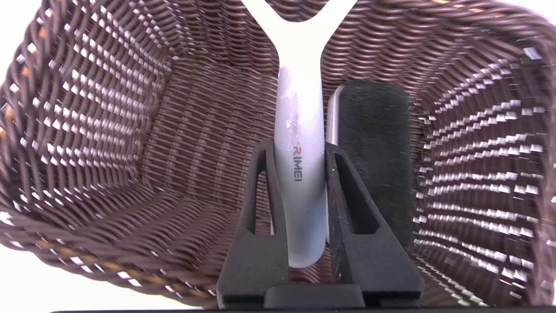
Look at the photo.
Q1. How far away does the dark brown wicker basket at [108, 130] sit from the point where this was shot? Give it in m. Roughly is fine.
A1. About 0.21 m from the camera.

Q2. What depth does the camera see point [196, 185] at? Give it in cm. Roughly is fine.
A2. Around 24 cm.

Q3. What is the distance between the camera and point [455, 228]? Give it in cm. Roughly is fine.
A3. 20 cm from the camera.

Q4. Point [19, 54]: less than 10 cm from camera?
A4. No.

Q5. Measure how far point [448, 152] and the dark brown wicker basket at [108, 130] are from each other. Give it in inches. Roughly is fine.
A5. Roughly 10 in in a straight line.

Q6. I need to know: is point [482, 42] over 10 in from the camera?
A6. No.

